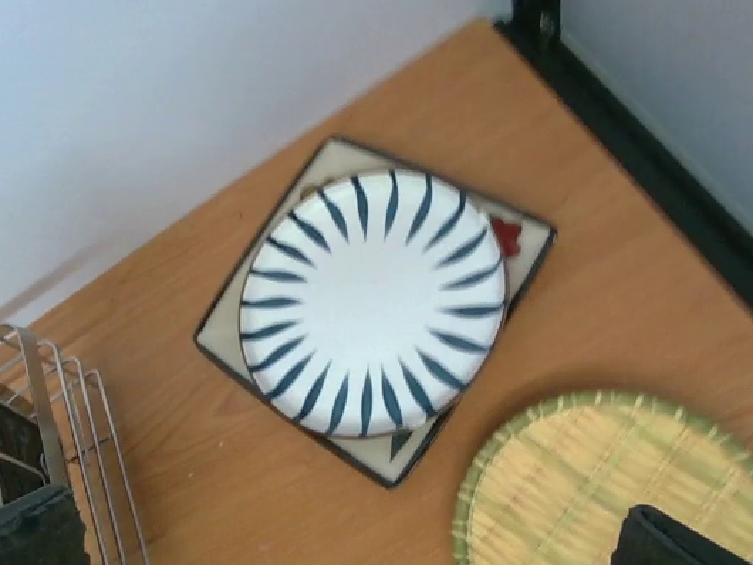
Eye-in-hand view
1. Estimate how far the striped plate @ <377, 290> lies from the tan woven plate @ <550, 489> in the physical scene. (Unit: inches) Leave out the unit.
7.0
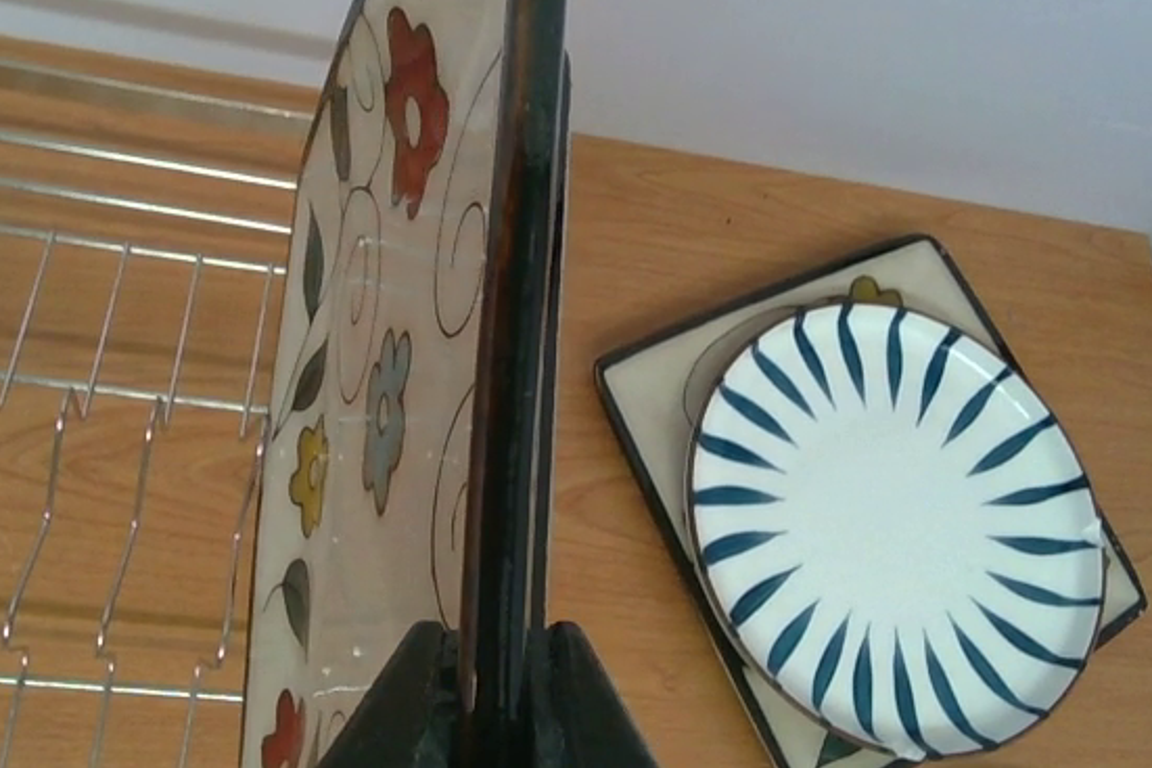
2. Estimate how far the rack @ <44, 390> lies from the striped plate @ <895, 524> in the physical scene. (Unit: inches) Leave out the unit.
15.0
